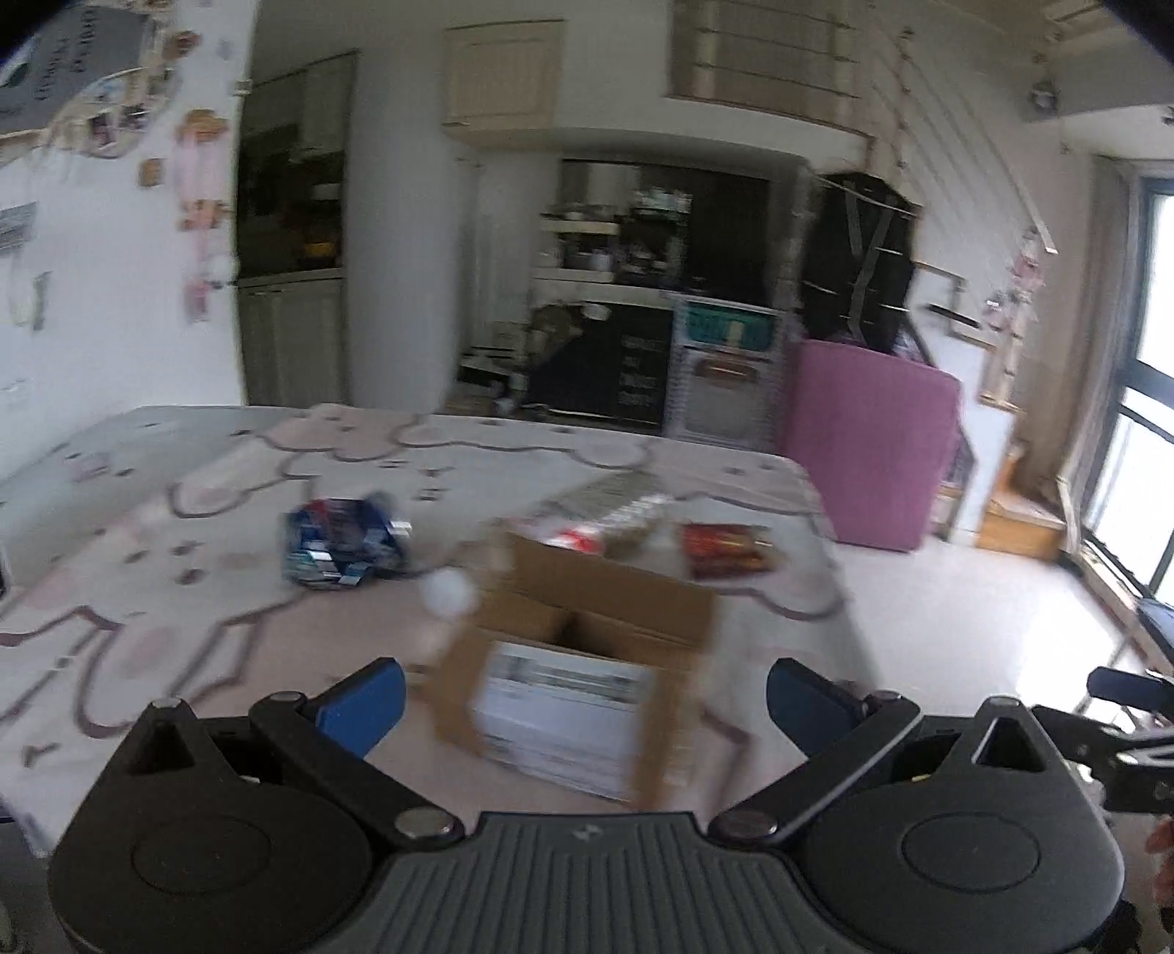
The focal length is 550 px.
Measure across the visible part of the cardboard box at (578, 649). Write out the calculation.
True span ≈ 11.9 cm
Opposite edges: (537, 775), (608, 561)
Span in pixels = √((608 − 537)² + (775 − 561)²) = 225 px
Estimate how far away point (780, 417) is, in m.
1.938
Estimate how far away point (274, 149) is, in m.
2.066
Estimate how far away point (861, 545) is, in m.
2.019
